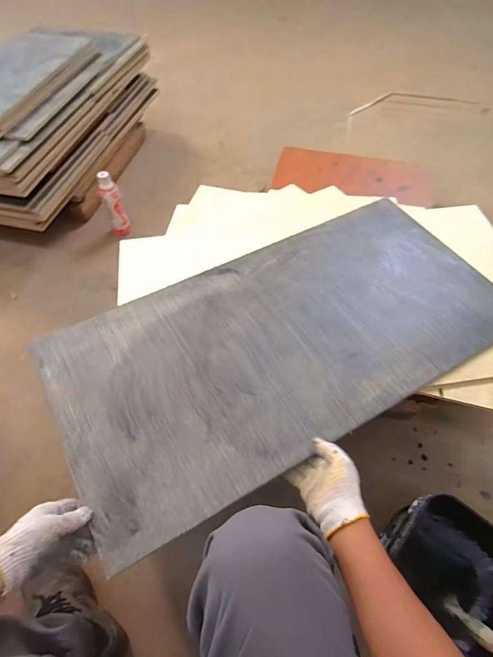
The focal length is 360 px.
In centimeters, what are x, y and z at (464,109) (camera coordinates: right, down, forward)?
(100.6, -98.0, 174.9)

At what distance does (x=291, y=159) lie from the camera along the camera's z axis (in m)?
1.347

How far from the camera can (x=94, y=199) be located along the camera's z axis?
1.350 m

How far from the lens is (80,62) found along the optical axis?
130.9 centimetres

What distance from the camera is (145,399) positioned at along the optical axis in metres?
0.645

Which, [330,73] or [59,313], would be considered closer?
[59,313]

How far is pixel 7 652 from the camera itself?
0.451m

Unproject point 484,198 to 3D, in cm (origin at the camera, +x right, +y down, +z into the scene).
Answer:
(86.4, -45.6, 133.2)

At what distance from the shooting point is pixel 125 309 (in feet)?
2.538

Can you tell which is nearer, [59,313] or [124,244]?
[124,244]

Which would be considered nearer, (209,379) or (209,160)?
(209,379)

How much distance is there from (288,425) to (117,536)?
31.7 cm

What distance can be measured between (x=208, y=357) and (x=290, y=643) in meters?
0.471

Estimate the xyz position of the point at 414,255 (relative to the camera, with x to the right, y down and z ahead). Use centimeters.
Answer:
(39.6, -16.3, 85.3)

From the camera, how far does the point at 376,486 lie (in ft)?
2.697

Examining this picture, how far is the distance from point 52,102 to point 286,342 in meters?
1.028

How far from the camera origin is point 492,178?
138.9cm

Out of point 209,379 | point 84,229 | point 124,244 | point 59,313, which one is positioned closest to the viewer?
point 209,379

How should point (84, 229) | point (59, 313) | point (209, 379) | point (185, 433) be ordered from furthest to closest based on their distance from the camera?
point (84, 229) → point (59, 313) → point (209, 379) → point (185, 433)

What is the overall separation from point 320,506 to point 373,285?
20.43 inches

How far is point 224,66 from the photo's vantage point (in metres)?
2.223

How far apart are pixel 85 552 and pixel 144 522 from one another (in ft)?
0.309

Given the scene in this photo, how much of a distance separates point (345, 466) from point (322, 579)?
0.502 ft
